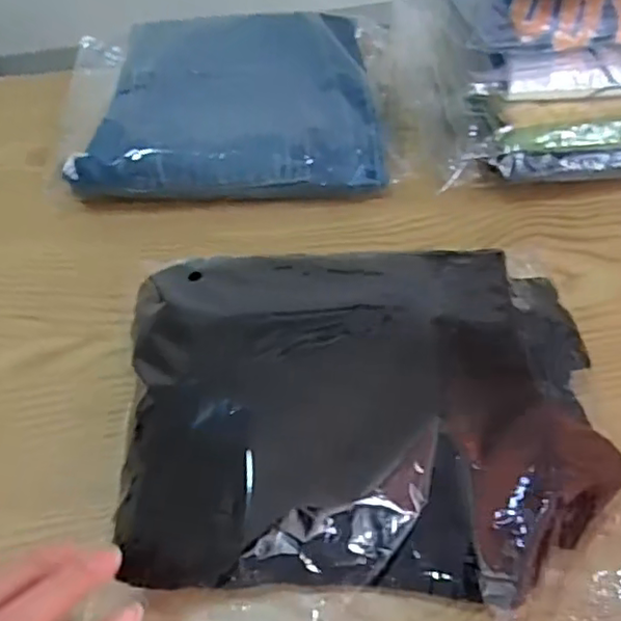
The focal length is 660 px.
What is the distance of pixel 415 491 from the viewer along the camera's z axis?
0.288 meters

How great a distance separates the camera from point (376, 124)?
0.511m

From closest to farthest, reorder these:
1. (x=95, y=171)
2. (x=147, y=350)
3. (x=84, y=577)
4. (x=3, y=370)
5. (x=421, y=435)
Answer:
(x=84, y=577)
(x=421, y=435)
(x=147, y=350)
(x=3, y=370)
(x=95, y=171)

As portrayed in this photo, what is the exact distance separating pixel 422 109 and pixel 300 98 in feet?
0.313

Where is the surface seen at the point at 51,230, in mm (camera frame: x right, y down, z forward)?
(-200, -62, 508)

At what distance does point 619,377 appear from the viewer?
0.398 m

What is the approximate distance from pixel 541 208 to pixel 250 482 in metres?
0.311

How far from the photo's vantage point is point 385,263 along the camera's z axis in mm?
365

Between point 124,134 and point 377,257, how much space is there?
0.751 feet

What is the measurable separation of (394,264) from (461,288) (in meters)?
0.039

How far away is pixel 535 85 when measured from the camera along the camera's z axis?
43.4 cm

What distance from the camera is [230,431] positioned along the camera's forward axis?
293 millimetres

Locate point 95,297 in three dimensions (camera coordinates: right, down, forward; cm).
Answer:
(-15.4, -0.9, 47.0)

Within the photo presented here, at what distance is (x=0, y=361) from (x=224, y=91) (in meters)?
0.264

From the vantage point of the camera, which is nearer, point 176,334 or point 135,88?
point 176,334

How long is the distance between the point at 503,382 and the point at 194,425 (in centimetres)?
15.3

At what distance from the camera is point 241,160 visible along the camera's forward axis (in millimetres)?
486

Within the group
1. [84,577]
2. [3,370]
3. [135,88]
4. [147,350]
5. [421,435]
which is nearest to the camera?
[84,577]

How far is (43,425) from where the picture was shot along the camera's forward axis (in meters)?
0.395

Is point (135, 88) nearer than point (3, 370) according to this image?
No

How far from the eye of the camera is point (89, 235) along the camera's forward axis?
500mm

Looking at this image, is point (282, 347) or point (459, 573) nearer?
point (459, 573)

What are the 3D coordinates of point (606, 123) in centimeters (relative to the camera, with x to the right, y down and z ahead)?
(20.4, -12.9, 45.1)
